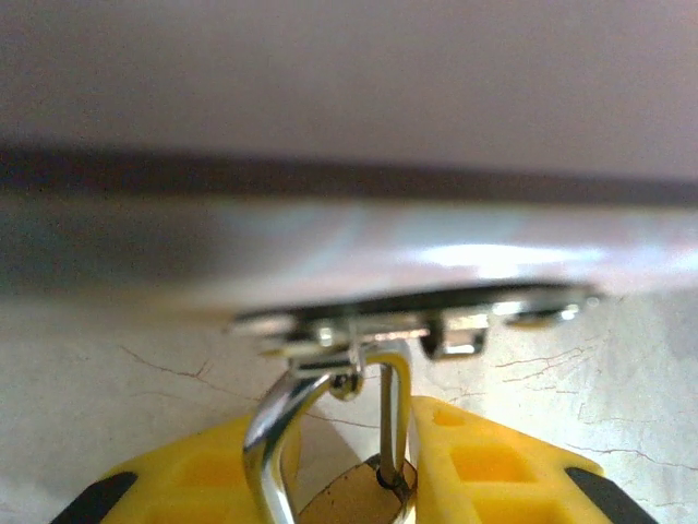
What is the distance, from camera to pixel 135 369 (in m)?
0.086

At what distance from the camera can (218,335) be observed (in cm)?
9.2

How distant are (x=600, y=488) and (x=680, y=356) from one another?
110 millimetres

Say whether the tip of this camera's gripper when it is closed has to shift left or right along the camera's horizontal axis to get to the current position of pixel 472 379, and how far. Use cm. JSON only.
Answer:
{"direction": "right", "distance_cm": 3.3}

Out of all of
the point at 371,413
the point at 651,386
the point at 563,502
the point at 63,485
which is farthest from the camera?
the point at 651,386

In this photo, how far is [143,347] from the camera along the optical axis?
8.7 centimetres

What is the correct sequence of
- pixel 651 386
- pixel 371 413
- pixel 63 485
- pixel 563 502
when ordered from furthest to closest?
pixel 651 386, pixel 371 413, pixel 63 485, pixel 563 502

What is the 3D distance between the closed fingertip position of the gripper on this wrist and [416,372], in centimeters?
2.4

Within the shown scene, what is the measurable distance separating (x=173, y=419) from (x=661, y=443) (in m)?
0.142

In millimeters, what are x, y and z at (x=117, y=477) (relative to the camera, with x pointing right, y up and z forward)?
(-33, -31, 62)

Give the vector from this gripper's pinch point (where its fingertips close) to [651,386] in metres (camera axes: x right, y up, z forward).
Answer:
(0.096, -0.003, 0.040)

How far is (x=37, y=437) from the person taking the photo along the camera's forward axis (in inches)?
3.12

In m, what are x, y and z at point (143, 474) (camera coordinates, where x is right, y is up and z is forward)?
(-0.029, -0.031, 0.063)

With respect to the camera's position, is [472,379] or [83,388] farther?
[472,379]

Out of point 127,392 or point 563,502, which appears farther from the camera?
point 127,392

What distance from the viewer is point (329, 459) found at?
0.097m

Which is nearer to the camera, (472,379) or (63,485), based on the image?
(63,485)

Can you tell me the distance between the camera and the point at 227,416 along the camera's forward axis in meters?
0.091

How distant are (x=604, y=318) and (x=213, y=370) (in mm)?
115

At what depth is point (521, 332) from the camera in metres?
0.119

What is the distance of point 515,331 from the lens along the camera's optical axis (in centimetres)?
11.8

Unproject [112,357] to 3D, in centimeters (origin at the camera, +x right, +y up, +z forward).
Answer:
(-4.6, -1.9, 8.5)

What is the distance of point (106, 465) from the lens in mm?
82

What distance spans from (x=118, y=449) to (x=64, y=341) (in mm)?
24

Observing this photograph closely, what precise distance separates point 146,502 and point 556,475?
0.057 metres

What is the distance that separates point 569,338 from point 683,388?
1.94 inches

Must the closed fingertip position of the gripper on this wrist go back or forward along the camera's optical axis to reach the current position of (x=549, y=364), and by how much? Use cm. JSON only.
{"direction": "forward", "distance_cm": 2.8}
